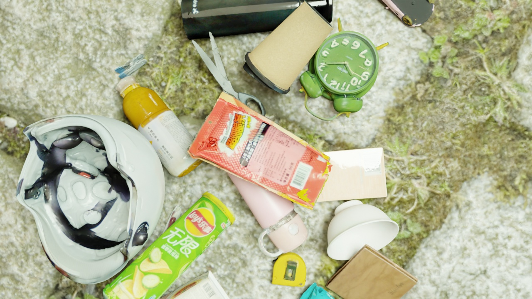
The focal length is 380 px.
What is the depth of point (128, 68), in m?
0.659
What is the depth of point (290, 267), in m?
0.635
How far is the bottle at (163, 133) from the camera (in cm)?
64.5
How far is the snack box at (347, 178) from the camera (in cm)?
64.5
